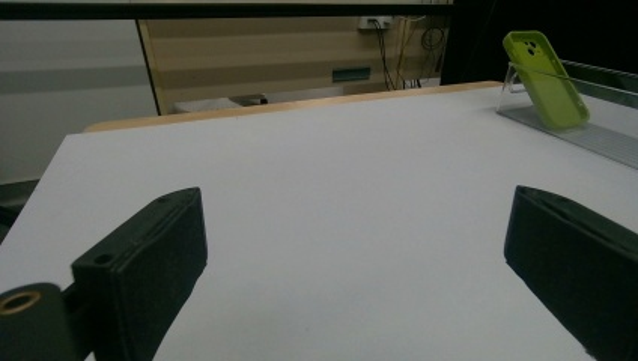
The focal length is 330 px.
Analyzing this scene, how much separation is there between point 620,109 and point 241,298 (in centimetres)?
43.6

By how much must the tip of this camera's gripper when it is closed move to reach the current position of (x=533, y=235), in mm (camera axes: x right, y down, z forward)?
(44, 6, -32)

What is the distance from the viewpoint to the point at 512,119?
46.6 cm

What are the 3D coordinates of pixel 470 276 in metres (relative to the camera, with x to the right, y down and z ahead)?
(0.099, 0.063, 0.214)

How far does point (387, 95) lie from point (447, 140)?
25.0 cm

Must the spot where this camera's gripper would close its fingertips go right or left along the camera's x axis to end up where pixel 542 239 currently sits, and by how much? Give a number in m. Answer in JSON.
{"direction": "right", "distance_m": 0.045}

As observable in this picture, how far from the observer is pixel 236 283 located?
20.5 centimetres

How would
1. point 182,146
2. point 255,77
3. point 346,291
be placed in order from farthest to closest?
1. point 255,77
2. point 182,146
3. point 346,291

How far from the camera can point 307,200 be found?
0.931ft

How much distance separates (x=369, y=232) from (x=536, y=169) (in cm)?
21.6

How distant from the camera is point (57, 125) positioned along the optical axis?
1236 mm

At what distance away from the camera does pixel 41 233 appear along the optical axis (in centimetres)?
23.8

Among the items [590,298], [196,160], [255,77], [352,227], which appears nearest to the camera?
[590,298]

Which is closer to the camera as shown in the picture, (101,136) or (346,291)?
(346,291)

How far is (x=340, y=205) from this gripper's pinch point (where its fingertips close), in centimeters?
16.6

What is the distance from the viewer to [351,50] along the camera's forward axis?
1.581 metres

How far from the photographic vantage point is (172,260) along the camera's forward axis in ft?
0.242

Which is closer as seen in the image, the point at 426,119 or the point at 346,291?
the point at 346,291

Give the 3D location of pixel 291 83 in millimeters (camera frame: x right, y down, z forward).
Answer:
(-135, -462, 1554)

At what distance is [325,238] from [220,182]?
0.122 metres

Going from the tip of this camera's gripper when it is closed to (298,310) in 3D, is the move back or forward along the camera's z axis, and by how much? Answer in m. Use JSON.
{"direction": "forward", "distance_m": 0.076}

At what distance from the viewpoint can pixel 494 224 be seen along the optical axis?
0.850 feet

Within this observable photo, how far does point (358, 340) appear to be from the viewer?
173 millimetres

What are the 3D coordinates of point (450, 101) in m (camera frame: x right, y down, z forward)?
(0.215, -0.129, 0.534)

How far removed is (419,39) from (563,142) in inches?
57.66

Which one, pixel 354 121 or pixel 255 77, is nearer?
pixel 354 121

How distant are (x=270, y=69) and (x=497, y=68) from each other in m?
0.975
